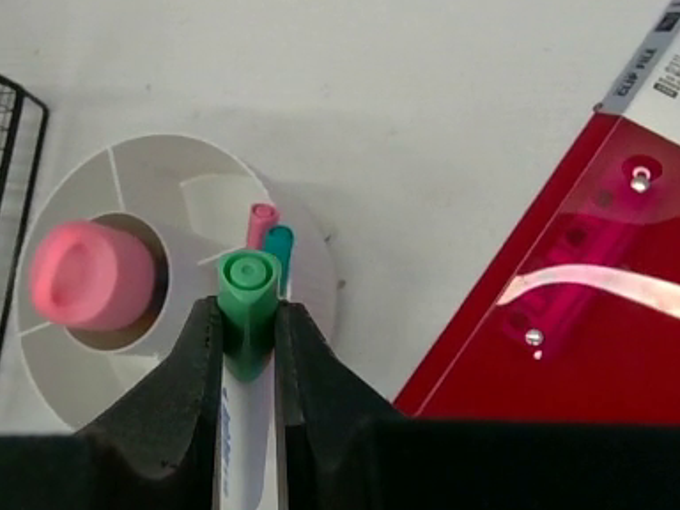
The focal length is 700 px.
**Confirm or deny: the pink highlighter at pixel <92, 277> is wider than 10 centimetres. Yes or no?**
no

**i need the depth for the green cap at pixel <250, 273>
Use centimeters.**
13.0

